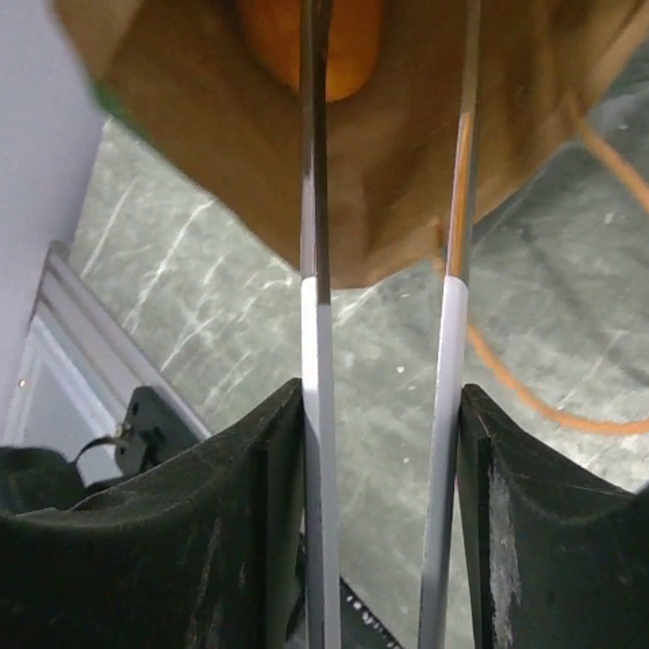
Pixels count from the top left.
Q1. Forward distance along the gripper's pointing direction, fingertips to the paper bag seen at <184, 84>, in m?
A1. Approx. 0.104 m.

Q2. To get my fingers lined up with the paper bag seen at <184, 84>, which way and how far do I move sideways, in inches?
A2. Left: 2.7 in.

